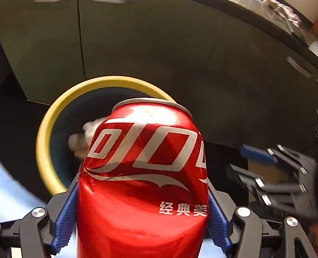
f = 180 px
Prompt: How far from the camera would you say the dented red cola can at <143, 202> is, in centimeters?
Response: 8.6

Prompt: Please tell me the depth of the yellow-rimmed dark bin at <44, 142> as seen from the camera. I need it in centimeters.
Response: 22.3

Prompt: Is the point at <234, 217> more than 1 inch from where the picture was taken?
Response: yep

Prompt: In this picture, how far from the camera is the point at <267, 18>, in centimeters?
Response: 36.9

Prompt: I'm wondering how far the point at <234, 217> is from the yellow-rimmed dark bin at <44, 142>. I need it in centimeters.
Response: 24.7

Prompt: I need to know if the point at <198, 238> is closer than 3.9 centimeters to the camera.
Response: nope

